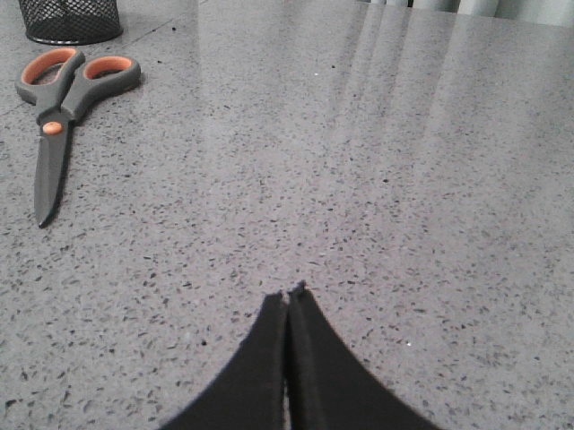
Distance from camera: which is greater, the point at (278, 88) or the point at (23, 271)? Answer: the point at (278, 88)
Find the distance between the point at (23, 271) and the point at (426, 98). A rough figure will do. Don't use digits. Answer: twenty-nine centimetres
How much distance separates the camera from the point at (566, 305)? A rough figure will do. Don't use digits. Answer: nineteen centimetres
